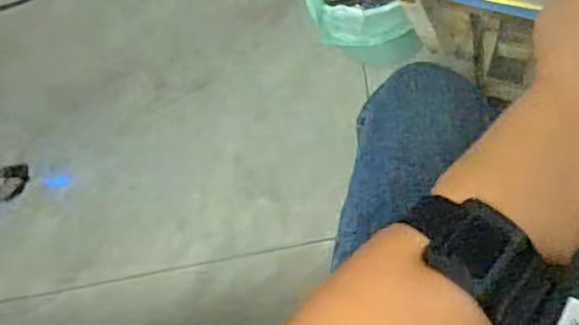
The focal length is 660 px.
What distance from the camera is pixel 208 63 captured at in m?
1.100

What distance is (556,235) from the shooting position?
0.931 ft

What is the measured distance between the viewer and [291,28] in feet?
3.758

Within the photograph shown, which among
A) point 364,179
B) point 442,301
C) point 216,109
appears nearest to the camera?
point 442,301

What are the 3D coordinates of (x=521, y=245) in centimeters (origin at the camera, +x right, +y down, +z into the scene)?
(9.9, 3.6, 27.7)

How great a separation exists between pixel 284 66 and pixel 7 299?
1.816 feet

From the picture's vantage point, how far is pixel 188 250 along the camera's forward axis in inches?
43.82

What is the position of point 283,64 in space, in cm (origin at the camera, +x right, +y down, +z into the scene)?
(-0.6, -16.6, 113.9)

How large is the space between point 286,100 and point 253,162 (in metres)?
0.118

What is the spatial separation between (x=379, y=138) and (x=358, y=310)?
0.979ft

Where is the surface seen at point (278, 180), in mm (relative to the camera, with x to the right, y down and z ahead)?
(-12, 28, 1140)

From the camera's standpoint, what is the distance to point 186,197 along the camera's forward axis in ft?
3.690

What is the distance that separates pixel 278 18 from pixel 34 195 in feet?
1.681

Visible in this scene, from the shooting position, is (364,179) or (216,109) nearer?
(364,179)

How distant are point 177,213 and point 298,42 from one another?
33.7 cm

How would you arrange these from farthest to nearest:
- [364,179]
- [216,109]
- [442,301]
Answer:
[216,109] → [364,179] → [442,301]

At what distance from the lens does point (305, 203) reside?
45.83 inches

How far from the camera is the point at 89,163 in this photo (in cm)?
124.0

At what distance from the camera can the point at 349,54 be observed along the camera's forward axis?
1.183 metres

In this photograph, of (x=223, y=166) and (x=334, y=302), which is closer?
(x=334, y=302)

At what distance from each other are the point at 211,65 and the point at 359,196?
60.6 centimetres

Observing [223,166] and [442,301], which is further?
[223,166]

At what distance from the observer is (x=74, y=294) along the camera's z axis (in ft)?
3.712
